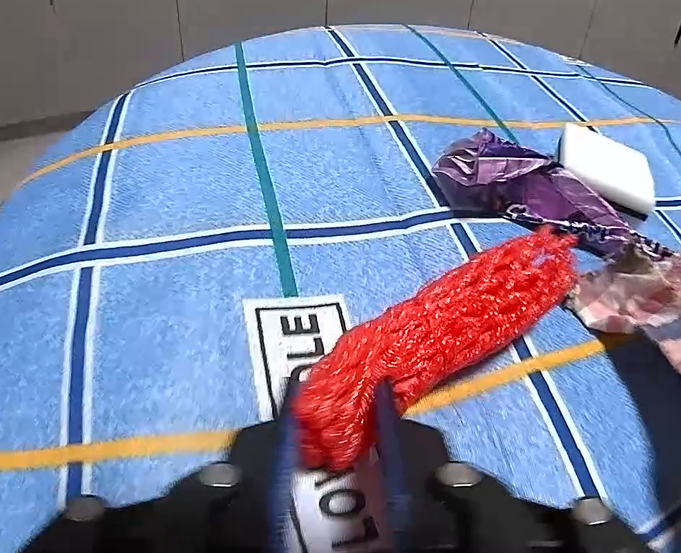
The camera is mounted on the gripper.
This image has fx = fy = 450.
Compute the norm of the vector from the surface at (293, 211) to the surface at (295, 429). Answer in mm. 108
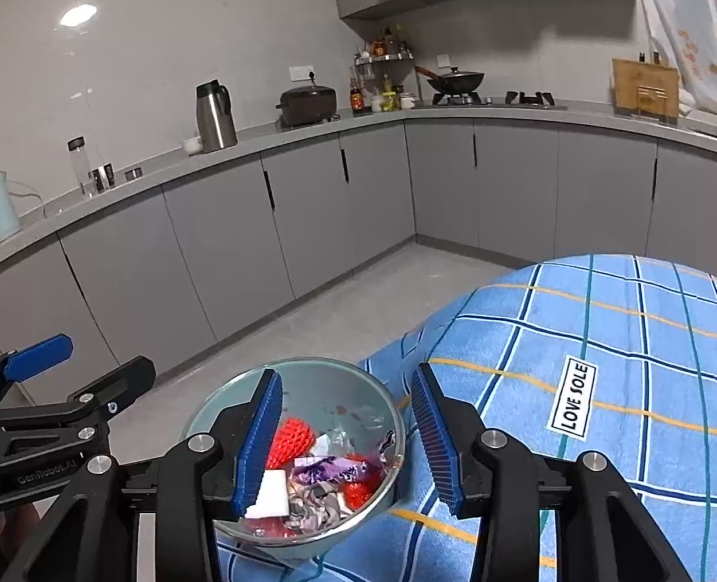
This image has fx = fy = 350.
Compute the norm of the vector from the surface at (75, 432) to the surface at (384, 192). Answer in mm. 1739
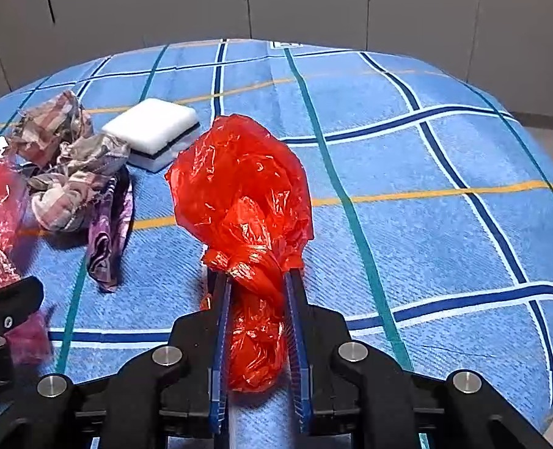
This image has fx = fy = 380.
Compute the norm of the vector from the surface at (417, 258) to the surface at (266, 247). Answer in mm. 99
